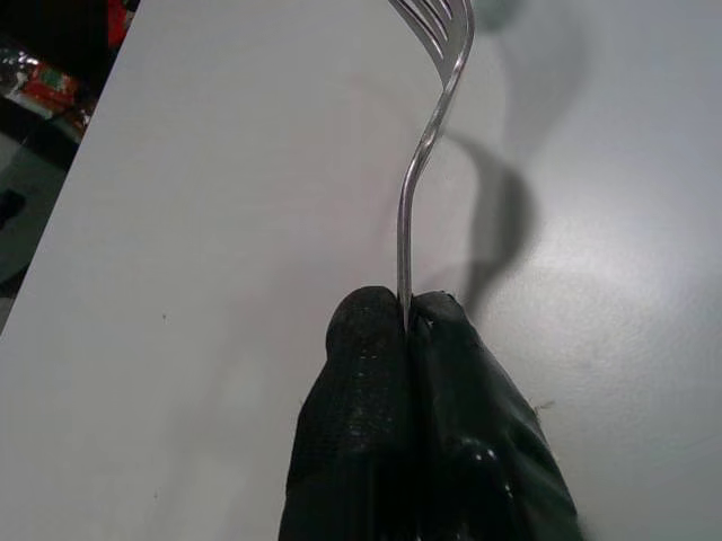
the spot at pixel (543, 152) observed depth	12.3 centimeters
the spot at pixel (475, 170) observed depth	13.2 centimeters
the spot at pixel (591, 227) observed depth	11.1 centimeters
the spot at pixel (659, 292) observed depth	10.0 centimeters
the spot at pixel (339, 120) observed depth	17.4 centimeters
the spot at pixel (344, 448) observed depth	6.0 centimeters
